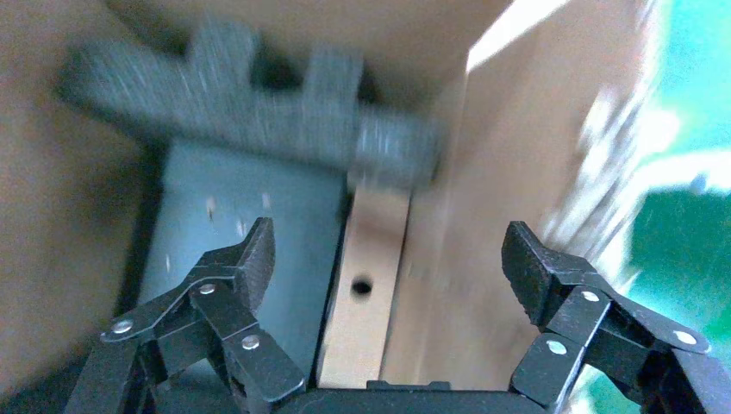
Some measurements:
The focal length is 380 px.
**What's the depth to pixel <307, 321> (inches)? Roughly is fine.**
14

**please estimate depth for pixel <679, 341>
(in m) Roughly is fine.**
0.09

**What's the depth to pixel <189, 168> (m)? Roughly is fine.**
0.34

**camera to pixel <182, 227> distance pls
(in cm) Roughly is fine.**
34

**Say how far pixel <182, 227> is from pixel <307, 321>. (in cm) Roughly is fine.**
15

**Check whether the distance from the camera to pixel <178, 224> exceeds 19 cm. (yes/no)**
yes

